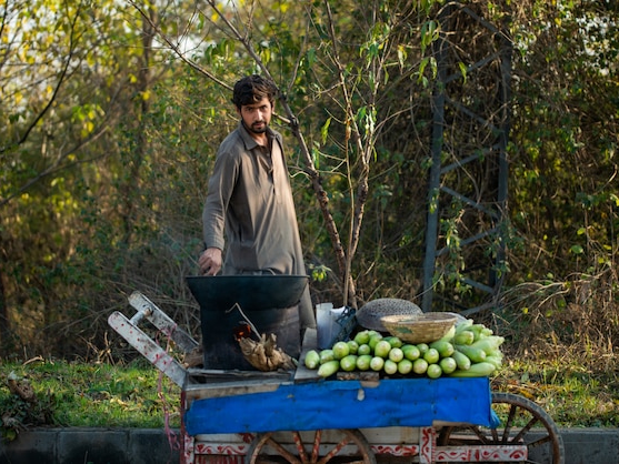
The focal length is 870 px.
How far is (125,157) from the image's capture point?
972 cm

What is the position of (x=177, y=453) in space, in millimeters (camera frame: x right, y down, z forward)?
(-827, 1386, 5427)

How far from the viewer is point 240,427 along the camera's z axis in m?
3.97

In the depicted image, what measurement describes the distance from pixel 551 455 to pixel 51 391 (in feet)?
11.6

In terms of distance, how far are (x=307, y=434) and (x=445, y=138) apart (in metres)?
4.70

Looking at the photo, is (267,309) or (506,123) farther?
(506,123)

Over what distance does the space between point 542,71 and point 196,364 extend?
506 centimetres

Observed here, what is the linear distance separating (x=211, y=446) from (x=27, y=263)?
7.48 m

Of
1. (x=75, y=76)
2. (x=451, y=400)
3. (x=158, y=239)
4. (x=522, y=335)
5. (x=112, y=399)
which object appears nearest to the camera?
(x=451, y=400)

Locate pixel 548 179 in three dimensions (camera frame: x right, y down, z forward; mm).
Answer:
(2328, -514, 8468)

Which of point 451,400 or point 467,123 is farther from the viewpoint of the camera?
point 467,123

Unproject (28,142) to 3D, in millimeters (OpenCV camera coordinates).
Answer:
(-3976, -1265, 12269)

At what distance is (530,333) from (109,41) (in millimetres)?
6911

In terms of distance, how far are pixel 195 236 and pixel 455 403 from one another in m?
5.18

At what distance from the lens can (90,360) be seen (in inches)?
331

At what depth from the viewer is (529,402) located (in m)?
4.47

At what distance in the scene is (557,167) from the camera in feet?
27.8

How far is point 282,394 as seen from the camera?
393cm

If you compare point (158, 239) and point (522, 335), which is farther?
point (158, 239)

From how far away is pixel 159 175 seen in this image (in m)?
8.96

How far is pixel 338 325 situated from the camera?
15.3 feet

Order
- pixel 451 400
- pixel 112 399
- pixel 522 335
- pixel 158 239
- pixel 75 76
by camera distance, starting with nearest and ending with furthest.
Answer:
pixel 451 400, pixel 112 399, pixel 522 335, pixel 158 239, pixel 75 76

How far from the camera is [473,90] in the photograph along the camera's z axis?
327 inches
